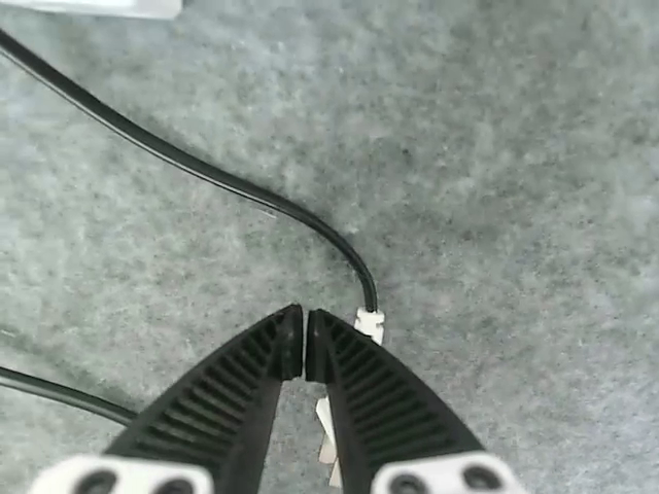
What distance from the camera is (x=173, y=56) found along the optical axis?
122mm

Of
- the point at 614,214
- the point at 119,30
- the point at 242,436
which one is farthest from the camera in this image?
the point at 614,214

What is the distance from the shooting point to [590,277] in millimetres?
146

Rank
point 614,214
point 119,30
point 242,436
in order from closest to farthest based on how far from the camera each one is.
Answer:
point 242,436
point 119,30
point 614,214

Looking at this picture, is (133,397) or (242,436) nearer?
(242,436)

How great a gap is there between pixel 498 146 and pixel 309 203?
0.186 feet

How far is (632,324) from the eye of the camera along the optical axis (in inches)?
5.98

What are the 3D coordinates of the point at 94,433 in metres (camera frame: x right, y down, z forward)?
(-0.081, 0.061, 0.153)

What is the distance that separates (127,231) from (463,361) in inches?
4.41

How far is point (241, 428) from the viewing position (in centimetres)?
8.6

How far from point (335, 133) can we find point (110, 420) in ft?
0.383

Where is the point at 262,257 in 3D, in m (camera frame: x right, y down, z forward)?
(-0.023, 0.003, 0.139)

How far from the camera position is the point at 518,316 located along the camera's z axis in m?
0.149

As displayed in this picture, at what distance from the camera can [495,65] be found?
0.127 m

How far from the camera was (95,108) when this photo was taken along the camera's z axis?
12.4 cm

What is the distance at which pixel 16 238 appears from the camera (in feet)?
0.440

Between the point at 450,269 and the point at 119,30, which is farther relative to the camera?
the point at 450,269

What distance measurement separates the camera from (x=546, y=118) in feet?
0.433

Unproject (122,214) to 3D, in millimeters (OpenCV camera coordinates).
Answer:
(-62, -10, 134)

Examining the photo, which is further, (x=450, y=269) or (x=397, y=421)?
(x=450, y=269)

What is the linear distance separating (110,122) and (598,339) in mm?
162

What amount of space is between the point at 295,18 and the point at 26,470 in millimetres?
168

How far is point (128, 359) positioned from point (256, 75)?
0.312 ft
